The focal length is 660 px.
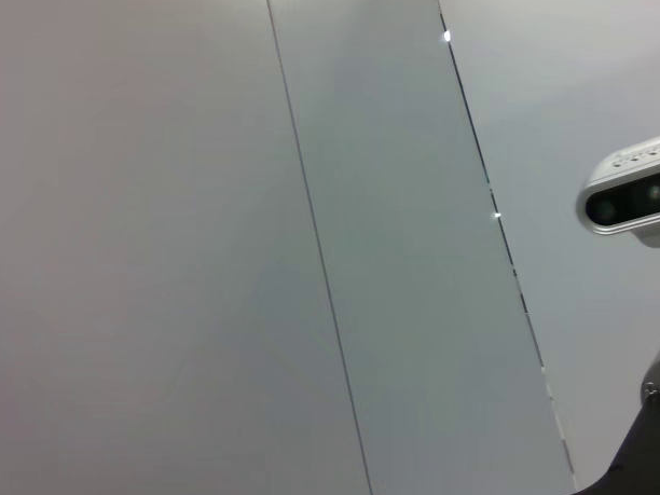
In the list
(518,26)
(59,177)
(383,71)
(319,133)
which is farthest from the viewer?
(518,26)

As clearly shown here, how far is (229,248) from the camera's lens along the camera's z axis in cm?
52.7

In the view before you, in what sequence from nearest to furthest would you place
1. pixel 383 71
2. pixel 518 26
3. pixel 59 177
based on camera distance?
pixel 59 177
pixel 383 71
pixel 518 26

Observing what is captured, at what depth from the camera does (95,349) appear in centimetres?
41.0

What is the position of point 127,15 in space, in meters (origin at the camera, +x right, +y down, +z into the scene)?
(-0.160, -0.184, 0.524)

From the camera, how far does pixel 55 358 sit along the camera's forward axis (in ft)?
1.279

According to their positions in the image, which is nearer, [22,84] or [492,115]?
[22,84]

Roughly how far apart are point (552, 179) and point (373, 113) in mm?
295

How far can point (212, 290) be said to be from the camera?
500 mm

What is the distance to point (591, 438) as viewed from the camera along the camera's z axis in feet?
2.855

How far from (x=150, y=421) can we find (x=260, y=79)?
0.348 m

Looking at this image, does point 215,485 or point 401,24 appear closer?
point 215,485

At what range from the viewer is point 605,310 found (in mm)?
869

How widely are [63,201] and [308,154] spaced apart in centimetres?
28.0

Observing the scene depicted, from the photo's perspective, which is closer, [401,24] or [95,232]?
[95,232]

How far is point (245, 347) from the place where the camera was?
50.6 cm

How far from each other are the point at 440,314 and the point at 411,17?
44.7 centimetres

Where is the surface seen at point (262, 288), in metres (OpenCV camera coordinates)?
(-0.056, 0.034, 0.541)

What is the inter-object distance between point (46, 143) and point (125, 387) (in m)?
0.166

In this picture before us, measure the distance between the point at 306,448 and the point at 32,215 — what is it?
0.880ft

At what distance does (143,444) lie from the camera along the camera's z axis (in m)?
0.416

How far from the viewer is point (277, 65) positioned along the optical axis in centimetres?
66.4

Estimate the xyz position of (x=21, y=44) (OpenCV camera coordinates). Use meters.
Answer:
(-0.204, -0.134, 0.439)
